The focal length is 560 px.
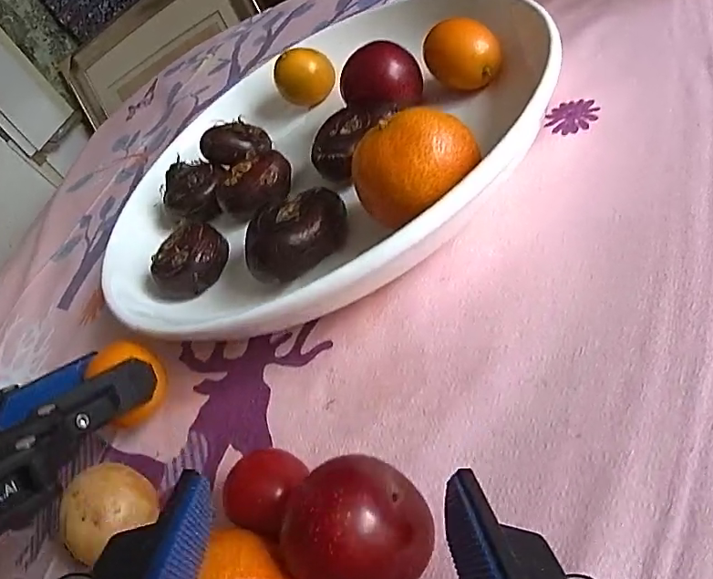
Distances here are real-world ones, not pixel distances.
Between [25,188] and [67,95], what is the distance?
327 mm

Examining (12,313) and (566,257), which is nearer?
(566,257)

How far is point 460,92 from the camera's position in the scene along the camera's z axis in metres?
0.263

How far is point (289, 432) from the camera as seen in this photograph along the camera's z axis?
0.192 m

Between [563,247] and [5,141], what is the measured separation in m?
1.541

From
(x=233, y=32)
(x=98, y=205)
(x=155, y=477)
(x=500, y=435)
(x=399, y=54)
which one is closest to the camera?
(x=500, y=435)

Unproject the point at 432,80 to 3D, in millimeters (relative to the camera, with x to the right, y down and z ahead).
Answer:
(41, -111, 283)

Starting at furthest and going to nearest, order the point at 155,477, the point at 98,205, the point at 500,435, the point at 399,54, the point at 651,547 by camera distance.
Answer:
the point at 98,205 > the point at 399,54 > the point at 155,477 > the point at 500,435 > the point at 651,547

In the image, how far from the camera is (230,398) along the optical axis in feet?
0.716

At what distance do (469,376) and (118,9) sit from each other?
5.173ft

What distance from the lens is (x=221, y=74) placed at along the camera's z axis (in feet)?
1.724

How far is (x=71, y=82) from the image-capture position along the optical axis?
4.475 ft

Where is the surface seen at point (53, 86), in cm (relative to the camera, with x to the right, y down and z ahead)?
(-86.8, -61.3, 139.2)

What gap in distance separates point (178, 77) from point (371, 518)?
0.603m

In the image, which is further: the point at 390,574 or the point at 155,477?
the point at 155,477

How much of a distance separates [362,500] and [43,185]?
155.6cm

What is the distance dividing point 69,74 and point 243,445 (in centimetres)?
153.8

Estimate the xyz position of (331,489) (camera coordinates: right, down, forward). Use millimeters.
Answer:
(-6, 47, 126)

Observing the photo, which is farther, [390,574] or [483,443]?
[483,443]

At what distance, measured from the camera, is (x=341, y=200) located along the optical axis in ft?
0.745

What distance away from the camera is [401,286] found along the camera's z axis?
0.208m

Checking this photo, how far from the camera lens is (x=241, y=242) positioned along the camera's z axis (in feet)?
0.892

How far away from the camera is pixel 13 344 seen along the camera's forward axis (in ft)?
1.255
